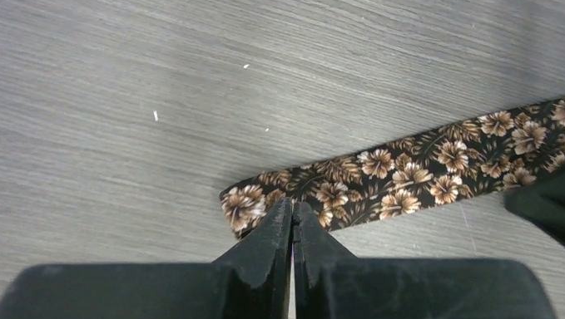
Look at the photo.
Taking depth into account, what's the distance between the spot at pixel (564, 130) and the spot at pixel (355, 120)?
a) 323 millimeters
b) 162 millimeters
b)
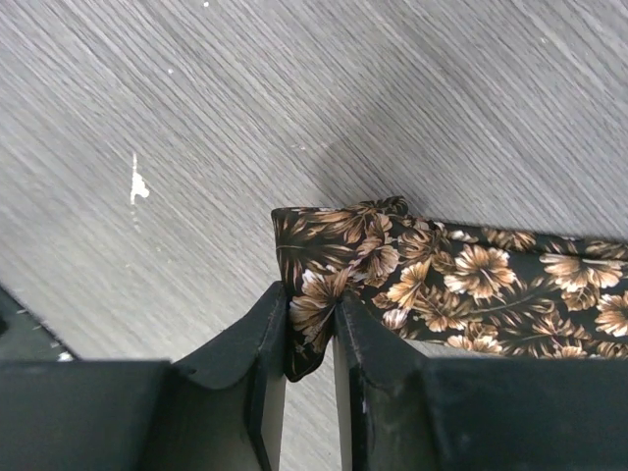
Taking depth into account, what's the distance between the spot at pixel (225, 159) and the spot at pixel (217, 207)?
22 millimeters
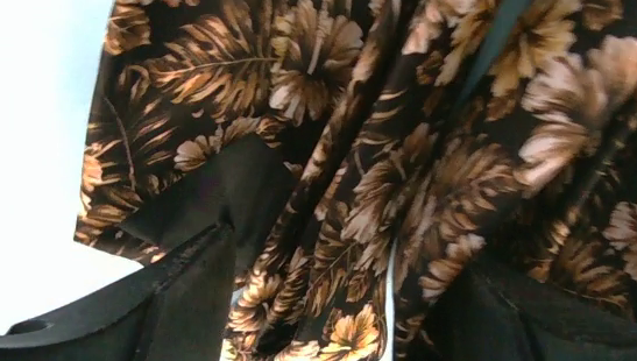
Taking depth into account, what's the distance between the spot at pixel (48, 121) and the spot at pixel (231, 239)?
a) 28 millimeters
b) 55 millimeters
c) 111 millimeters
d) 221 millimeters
b)
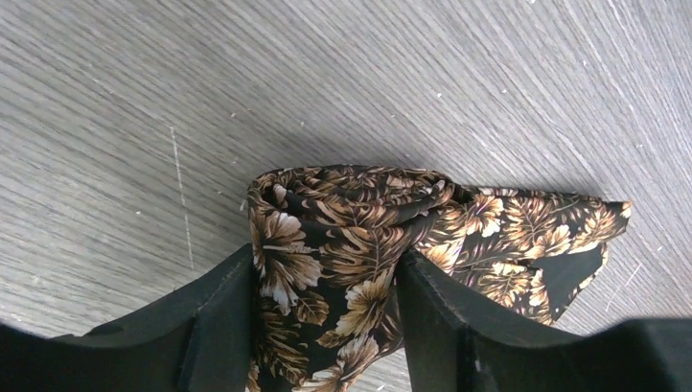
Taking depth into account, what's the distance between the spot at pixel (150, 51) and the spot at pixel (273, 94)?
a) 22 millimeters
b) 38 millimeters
b)
